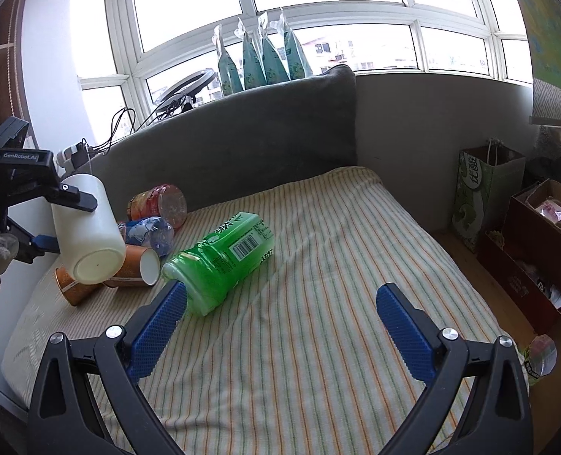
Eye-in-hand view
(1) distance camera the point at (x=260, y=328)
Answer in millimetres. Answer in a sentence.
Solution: The z-distance from the camera to the point at (x=260, y=328) is 192 millimetres.
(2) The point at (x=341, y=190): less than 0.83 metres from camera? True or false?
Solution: true
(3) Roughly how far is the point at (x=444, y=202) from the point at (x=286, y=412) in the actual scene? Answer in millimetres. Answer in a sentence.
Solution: Measured point to point, the point at (x=444, y=202) and the point at (x=286, y=412) are 593 millimetres apart.
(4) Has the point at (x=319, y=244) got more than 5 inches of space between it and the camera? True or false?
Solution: true
